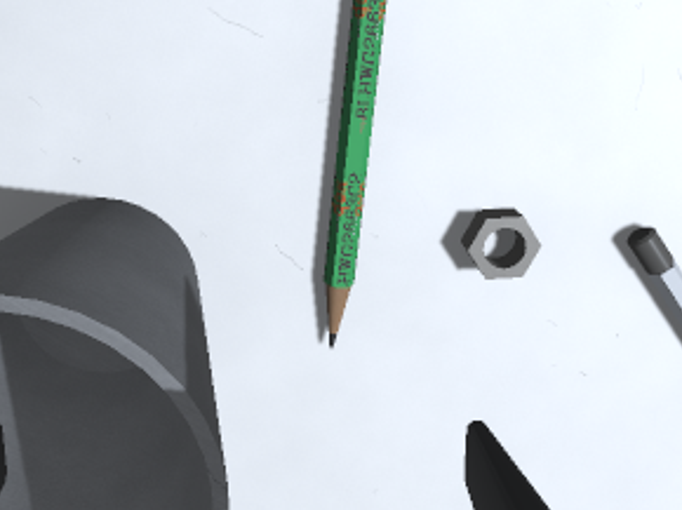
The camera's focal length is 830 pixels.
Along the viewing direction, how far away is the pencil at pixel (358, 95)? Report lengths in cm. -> 23.5cm
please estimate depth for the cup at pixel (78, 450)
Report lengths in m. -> 0.225m
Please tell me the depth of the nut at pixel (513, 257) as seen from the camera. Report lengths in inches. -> 10.2in
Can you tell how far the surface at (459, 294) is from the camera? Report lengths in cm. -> 26.8cm
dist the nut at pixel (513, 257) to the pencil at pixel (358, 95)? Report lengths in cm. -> 7.1cm
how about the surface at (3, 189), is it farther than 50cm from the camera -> no
